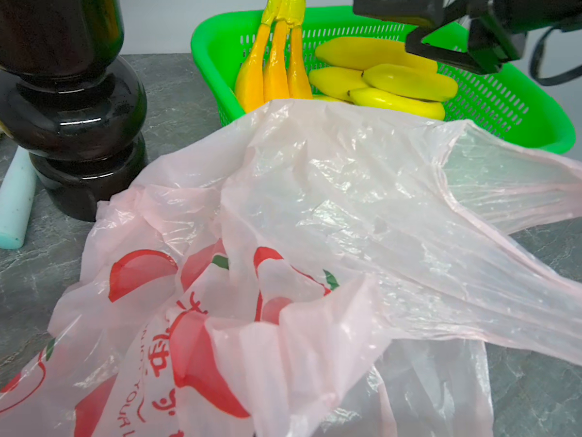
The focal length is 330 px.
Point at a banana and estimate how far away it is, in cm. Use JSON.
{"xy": [414, 84], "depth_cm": 37.3}
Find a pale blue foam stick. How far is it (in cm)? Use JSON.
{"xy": [7, 225], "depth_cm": 25.9}
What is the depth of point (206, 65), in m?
0.286
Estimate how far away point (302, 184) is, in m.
0.158
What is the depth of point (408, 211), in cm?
14.1
